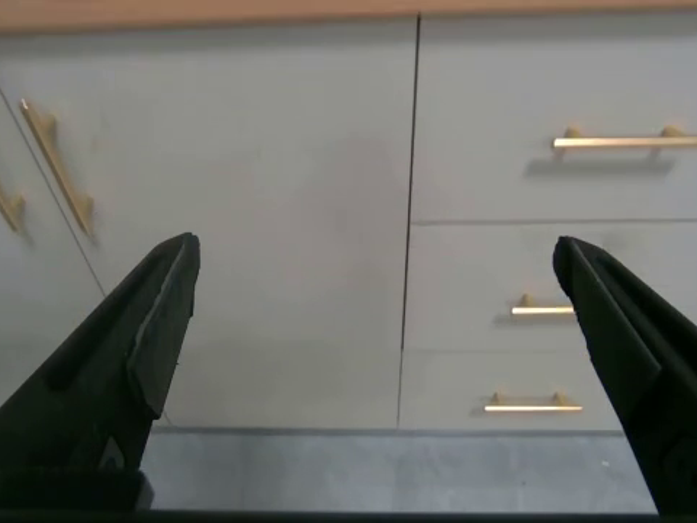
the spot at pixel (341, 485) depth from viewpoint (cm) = 82.9
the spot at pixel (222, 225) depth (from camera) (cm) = 53.4
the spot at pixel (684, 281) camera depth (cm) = 58.0
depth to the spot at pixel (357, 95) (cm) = 43.0
